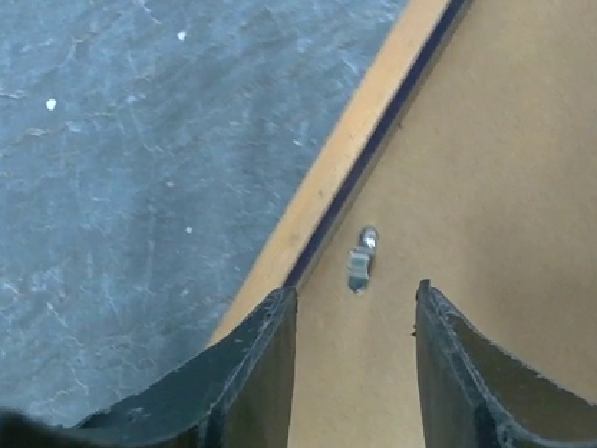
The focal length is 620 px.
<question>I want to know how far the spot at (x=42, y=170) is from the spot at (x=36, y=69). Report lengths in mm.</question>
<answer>64</answer>
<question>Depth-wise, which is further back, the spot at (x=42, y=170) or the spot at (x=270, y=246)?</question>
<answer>spot at (x=42, y=170)</answer>
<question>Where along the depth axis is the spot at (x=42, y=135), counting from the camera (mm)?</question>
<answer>356</answer>
